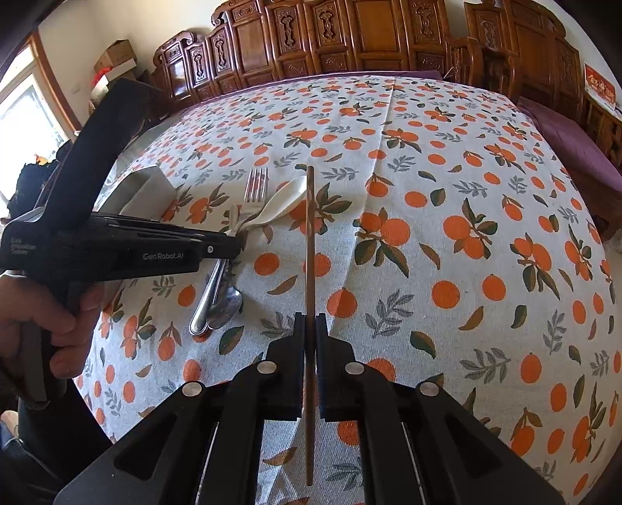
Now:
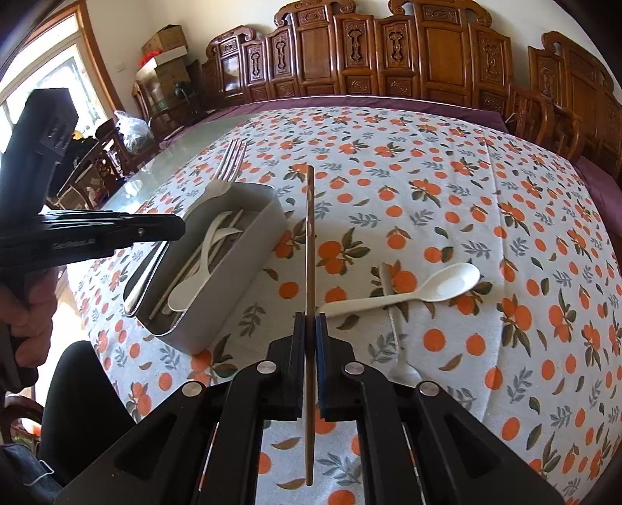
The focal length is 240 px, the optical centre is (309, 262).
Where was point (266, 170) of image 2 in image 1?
[177, 157]
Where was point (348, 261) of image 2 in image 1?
[209, 211]
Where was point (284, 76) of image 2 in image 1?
[225, 72]
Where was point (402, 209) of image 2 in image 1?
[270, 157]
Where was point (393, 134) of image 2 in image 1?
[294, 100]
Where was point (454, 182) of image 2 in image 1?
[336, 124]
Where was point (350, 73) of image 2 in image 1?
[285, 58]
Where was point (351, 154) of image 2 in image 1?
[246, 125]
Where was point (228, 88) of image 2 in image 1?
[177, 93]
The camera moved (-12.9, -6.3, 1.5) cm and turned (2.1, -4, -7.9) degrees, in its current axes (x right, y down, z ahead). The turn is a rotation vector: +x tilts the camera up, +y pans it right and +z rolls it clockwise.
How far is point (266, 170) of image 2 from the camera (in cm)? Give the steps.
In image 1: (177, 157)
Lens distortion: too large to triangulate
Depth by eye ≈ 40.8 cm
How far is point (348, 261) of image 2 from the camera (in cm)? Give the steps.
In image 1: (209, 211)
Lens distortion: too large to triangulate
Depth by eye ≈ 24.9 cm
